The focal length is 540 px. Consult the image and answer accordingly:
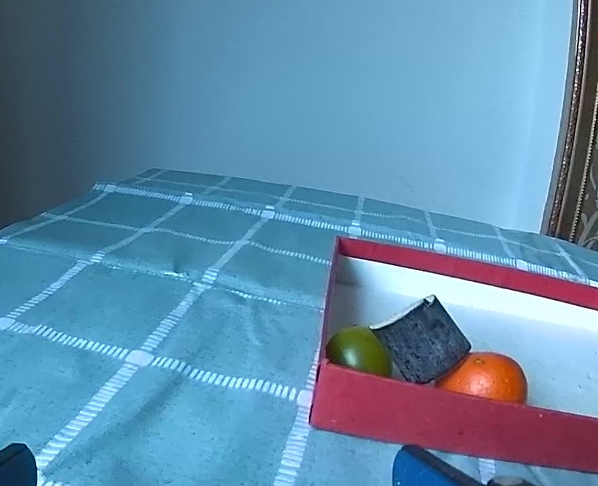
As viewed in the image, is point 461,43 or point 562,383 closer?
point 562,383

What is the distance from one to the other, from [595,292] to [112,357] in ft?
1.185

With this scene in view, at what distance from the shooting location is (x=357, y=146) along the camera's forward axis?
902mm

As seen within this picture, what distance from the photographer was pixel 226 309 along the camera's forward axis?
1.109ft

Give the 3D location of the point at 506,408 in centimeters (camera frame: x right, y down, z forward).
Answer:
(9.1, 6.7, 21.4)

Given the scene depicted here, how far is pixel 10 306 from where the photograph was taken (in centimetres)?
29.7

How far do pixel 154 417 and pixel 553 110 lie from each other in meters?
0.893

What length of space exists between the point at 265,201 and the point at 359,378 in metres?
0.420

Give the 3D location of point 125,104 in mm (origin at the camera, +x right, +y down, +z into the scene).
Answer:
(-275, -233, 837)

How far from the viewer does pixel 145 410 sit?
22.5 centimetres

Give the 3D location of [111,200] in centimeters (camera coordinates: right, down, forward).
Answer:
(-19.7, -4.9, 55.3)

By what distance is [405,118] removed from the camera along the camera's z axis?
89.7cm

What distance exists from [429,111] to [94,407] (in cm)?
80.7

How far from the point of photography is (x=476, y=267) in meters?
0.396

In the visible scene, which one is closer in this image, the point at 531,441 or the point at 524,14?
the point at 531,441

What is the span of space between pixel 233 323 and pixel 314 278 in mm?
104

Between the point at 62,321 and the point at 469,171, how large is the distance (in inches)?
31.55

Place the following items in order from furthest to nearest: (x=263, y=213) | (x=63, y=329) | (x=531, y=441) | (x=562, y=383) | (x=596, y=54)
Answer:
(x=596, y=54) > (x=263, y=213) > (x=562, y=383) > (x=63, y=329) > (x=531, y=441)

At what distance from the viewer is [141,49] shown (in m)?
0.816

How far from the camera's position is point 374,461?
0.714 feet

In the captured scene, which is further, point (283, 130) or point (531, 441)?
point (283, 130)

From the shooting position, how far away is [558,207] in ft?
2.911

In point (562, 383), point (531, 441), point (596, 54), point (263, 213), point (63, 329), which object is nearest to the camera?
point (531, 441)
